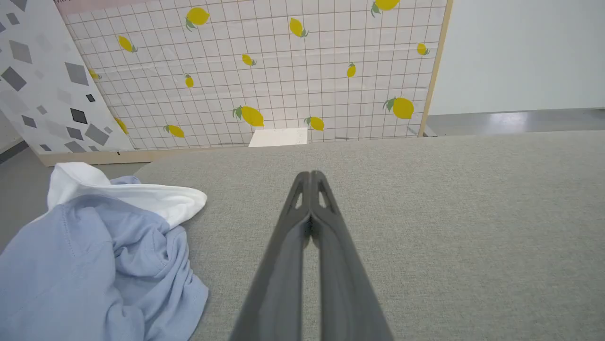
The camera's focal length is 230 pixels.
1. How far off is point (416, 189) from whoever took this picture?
About 299 millimetres from the camera.
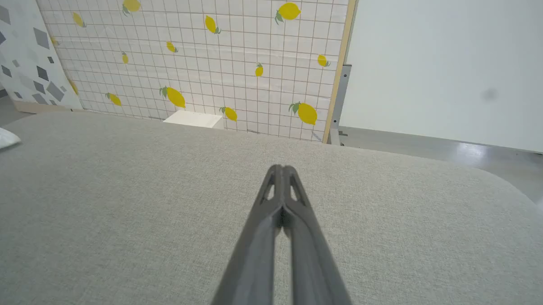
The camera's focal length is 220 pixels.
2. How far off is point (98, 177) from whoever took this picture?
About 309 millimetres from the camera.
